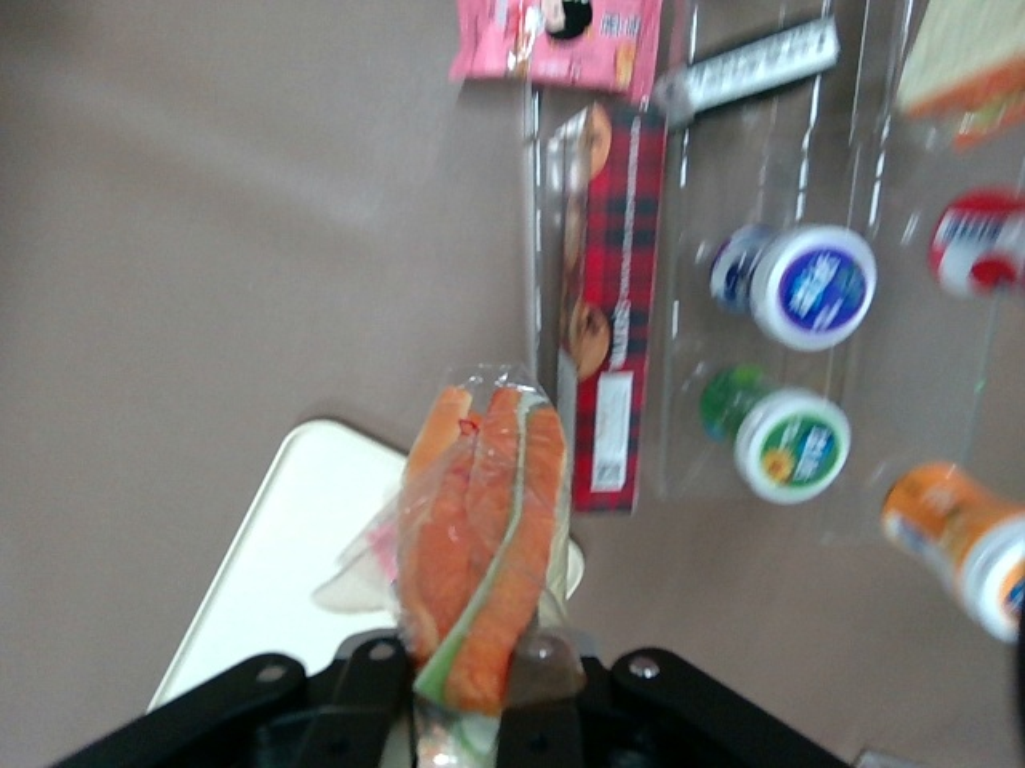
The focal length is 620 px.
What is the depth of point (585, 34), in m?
0.348
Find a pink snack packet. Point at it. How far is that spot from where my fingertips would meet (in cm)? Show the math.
Where the fingertips would meet: at (480, 596), depth ≈ 15.5 cm
Pink snack packet: at (578, 44), depth ≈ 35.0 cm
Forward = object depth - fingertip depth = 35.0 - 15.5 = 19.5 cm
Right of the fingertips ≈ 4.4 cm
Down from the fingertips ≈ -24.8 cm
Distance = sqrt(forward^2 + right^2 + down^2) = sqrt(19.5^2 + 4.4^2 + (-24.8)^2) = 31.9 cm
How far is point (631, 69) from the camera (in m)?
0.357
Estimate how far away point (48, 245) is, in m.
0.432
